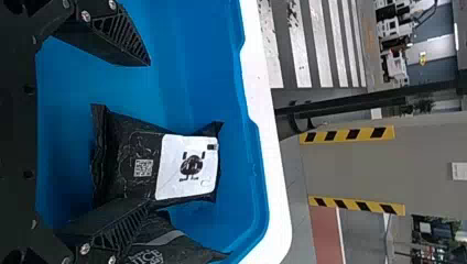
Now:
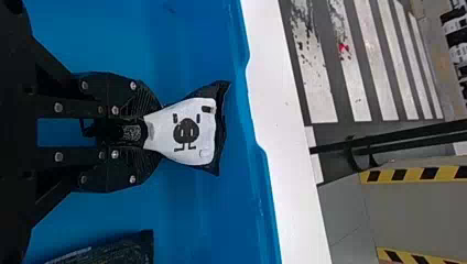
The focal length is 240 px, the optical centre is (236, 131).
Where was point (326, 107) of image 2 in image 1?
[274, 72]
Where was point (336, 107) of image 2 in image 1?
[283, 73]
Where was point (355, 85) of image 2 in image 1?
[299, 52]
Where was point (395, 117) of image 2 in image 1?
[331, 84]
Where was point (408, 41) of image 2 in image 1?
[346, 12]
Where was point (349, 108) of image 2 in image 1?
[294, 74]
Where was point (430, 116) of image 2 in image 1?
[356, 84]
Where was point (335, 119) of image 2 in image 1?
[281, 85]
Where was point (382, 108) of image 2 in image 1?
[321, 75]
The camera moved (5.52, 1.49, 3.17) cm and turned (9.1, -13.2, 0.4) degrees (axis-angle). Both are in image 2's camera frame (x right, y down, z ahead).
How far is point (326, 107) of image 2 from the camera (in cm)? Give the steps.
Same point in image 1: (274, 72)
Lens distortion: small
Corrected for the turn = (274, 72) rotated by (-9.1, 13.2, -0.4) degrees = (332, 108)
Disparity in x = 332 − 326 = 6 px, too small to triangulate
Estimated depth ≈ 191.7 cm
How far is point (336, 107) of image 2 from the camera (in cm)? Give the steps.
Same point in image 1: (283, 73)
Lens distortion: small
Corrected for the turn = (283, 73) rotated by (-9.1, 13.2, -0.4) degrees = (342, 109)
Disparity in x = 342 − 336 = 6 px, too small to triangulate
Estimated depth ≈ 202.4 cm
